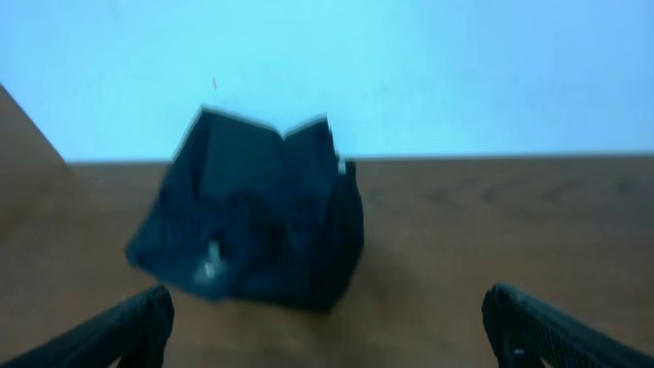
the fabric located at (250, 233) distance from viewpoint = 423 mm
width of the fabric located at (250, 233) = 297 mm
